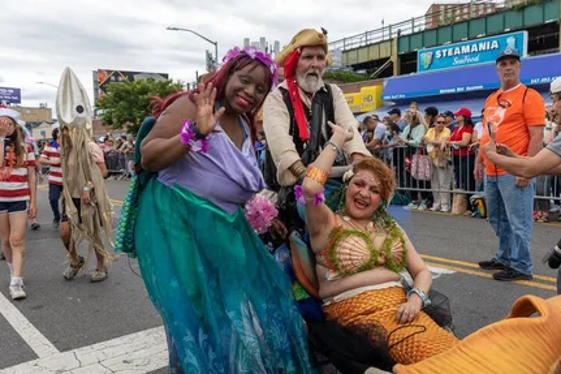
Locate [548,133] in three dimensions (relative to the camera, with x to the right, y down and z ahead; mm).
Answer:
(4397, -877, 8410)

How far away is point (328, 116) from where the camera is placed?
2920mm

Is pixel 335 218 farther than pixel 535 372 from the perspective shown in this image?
Yes

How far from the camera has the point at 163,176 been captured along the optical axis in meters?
2.38

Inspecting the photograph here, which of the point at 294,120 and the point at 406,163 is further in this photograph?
the point at 406,163

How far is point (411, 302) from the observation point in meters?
2.53

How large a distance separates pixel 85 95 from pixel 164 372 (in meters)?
3.71

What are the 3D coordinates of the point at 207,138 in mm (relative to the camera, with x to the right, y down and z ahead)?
(-307, -204, 2229)

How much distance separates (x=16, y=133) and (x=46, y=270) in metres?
1.70

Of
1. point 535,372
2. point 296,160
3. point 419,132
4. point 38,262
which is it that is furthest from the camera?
point 419,132

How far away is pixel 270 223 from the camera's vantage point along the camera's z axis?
2637 millimetres

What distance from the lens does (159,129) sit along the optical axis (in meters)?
2.26

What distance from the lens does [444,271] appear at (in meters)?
5.35

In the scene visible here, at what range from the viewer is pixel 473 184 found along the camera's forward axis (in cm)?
949

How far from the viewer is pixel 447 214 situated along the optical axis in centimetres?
938

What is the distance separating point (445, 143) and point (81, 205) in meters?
6.43

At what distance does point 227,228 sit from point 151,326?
2141 mm

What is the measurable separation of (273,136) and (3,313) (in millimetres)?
3333

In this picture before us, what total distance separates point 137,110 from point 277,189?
4187cm

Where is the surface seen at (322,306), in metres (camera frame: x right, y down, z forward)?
(0.22, 0.63, 2.75)

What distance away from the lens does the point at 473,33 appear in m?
30.7

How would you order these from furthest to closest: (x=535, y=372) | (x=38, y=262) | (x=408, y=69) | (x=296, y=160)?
(x=408, y=69)
(x=38, y=262)
(x=296, y=160)
(x=535, y=372)

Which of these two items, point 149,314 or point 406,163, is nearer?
point 149,314
